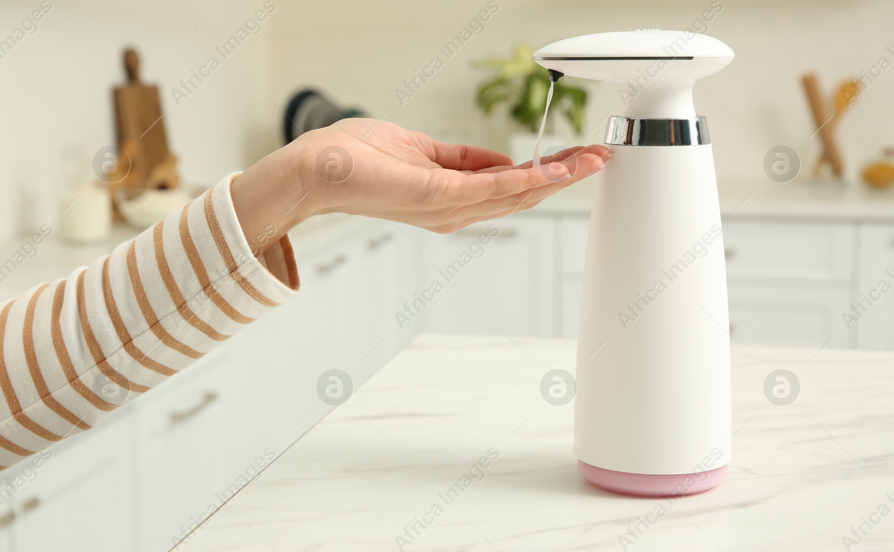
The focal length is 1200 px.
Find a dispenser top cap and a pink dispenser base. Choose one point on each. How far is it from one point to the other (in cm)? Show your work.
Dispenser top cap: pixel (636, 46), depth ≈ 55.7 cm
Pink dispenser base: pixel (651, 481), depth ≈ 58.8 cm
Difference across the image ≈ 20.7 cm
Depth difference = 58.8 - 55.7 = 3.1 cm
Total distance = √(difference across the image² + depth difference²) = √(20.7² + 3.1²) = 20.9 cm
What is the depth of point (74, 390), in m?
0.631
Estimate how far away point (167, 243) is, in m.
0.615
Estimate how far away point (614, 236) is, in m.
0.589
